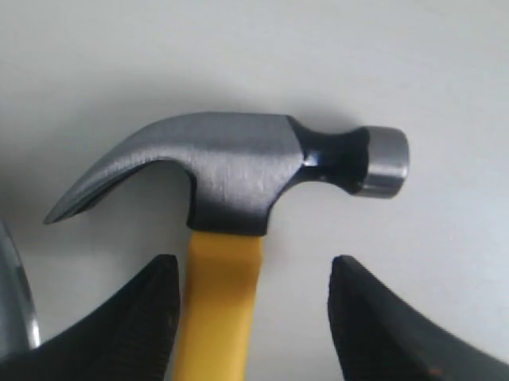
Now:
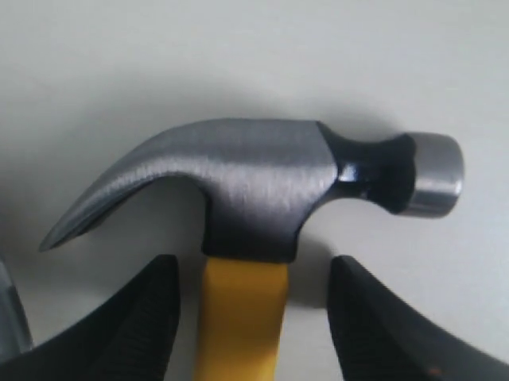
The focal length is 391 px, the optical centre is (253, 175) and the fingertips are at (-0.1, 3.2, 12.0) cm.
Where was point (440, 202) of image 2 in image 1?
[389, 183]
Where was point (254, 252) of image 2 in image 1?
[233, 226]
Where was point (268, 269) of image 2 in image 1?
[244, 241]
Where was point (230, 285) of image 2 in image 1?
[211, 254]
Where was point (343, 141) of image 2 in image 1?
[309, 133]
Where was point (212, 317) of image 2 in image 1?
[196, 282]
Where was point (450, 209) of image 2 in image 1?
[398, 191]
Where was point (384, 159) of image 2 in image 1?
[343, 148]
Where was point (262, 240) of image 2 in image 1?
[239, 216]
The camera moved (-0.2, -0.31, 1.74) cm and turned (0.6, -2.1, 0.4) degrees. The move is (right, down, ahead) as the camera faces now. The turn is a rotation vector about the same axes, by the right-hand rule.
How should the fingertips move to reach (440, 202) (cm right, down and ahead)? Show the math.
Match in image 1: (389, 183)
Lens distortion: small
Without the rotation = (389, 183) rotated by (-0.6, 2.1, -0.4) degrees = (405, 186)
Disparity in x = 405 − 440 = -35 px
Pixels from centre = 405 − 253 = 152 px
Depth = (focal length × move right − pixels from centre × move ahead) ÷ disparity = (391 × (-0.2) − 152 × 1.74) ÷ (-35) = (-78.2 − 264.48) ÷ (-35) = -342.68 ÷ (-35) = 9.8 cm
Right of the camera = (x − centre x) × depth ÷ focal length = (440 − 253) × 9.8 ÷ 391 = 4.7 cm
Down from the camera = (y − centre y) × depth ÷ focal length = (202 − 175) × 9.8 ÷ 391 = 0.7 cm
Offset = (right, down, depth) − fingertips = (4.7, 0.7, 9.8) − (-0.1, 3.2, 12.0) = (4.8, -2.5, -2.2) cm
Would the fingertips close on that exact spot? no
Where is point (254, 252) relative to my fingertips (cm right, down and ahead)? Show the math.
Match in image 1: (233, 226)
Lens distortion: small
Without the rotation = (233, 226) rotated by (-0.6, 2.1, -0.4) degrees = (248, 230)
Disparity in y = 230 − 252 = -22 px
Pixels from centre = 230 − 175 = 55 px
Depth = (focal length × move down − pixels from centre × move ahead) ÷ disparity = (391 × (-0.31) − 55 × 1.74) ÷ (-22) = (-121.21 − 95.7) ÷ (-22) = -216.91 ÷ (-22) = 9.9 cm
Right of the camera = (x − centre x) × depth ÷ focal length = (254 − 253) × 9.9 ÷ 391 = 0.0 cm
Down from the camera = (y − centre y) × depth ÷ focal length = (252 − 175) × 9.9 ÷ 391 = 1.9 cm
Offset = (right, down, depth) − fingertips = (0.0, 1.9, 9.9) − (-0.1, 3.2, 12.0) = (0.1, -1.3, -2.1) cm
Would the fingertips close on that exact spot? no
